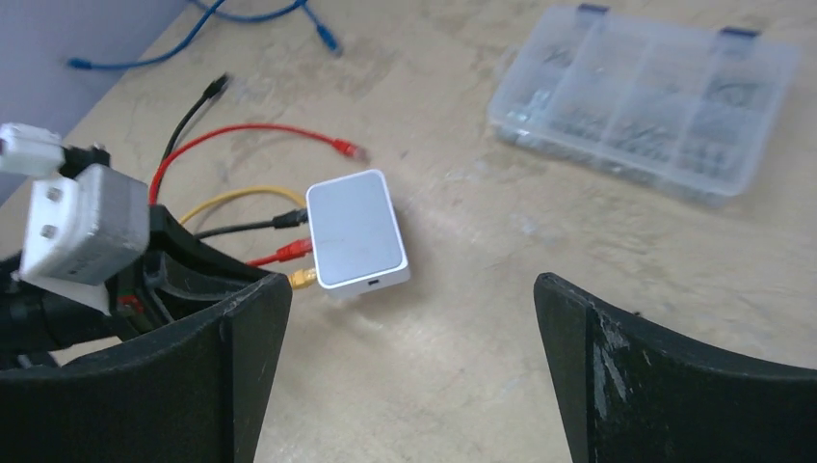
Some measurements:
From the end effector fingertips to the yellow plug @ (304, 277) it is 0.199 metres.
